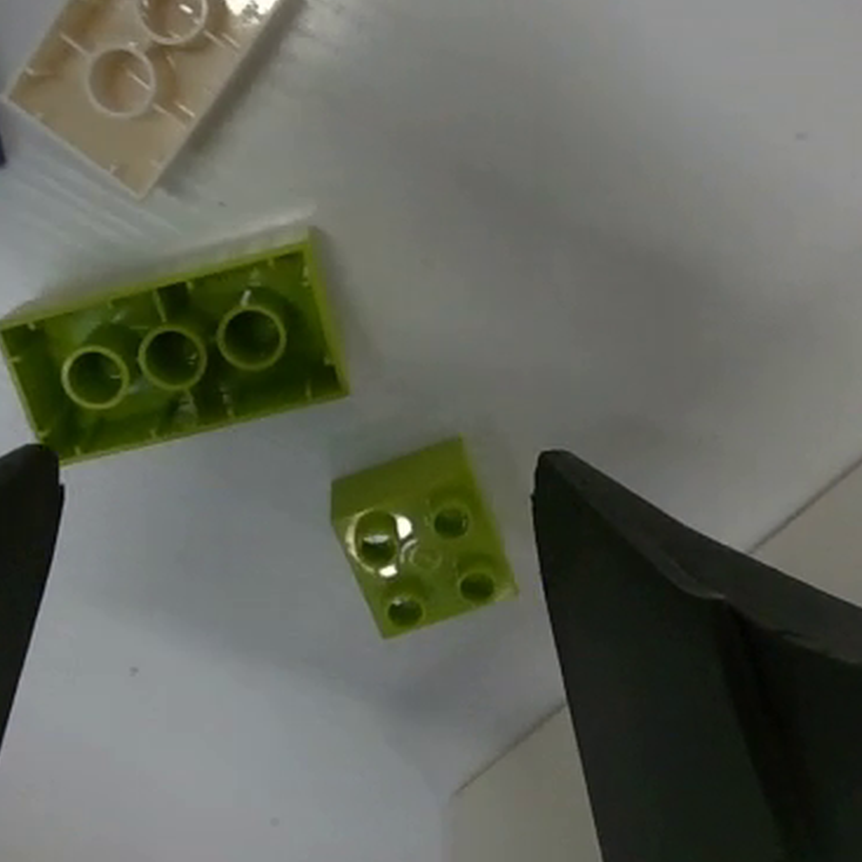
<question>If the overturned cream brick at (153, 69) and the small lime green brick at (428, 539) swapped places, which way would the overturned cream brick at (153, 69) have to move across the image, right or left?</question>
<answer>right</answer>
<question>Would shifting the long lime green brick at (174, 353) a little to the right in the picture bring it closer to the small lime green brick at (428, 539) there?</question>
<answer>yes</answer>
